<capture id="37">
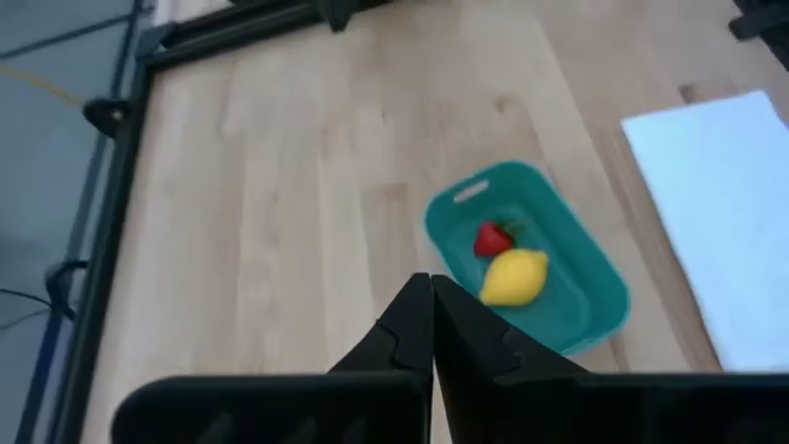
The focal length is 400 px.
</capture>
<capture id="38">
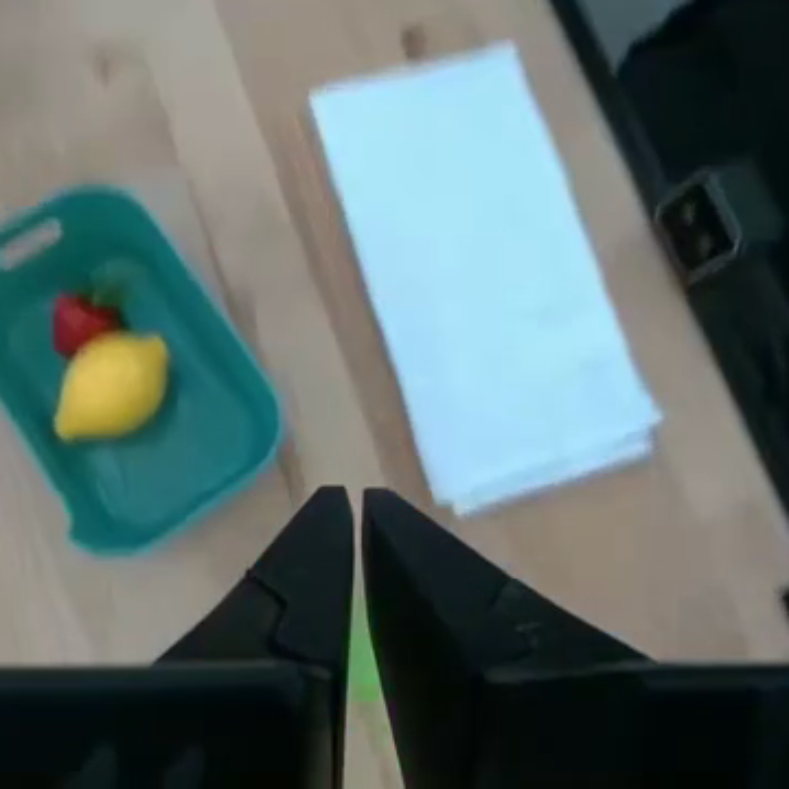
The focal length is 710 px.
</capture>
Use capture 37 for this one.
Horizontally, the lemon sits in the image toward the right.
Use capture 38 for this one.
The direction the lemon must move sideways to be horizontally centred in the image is right.
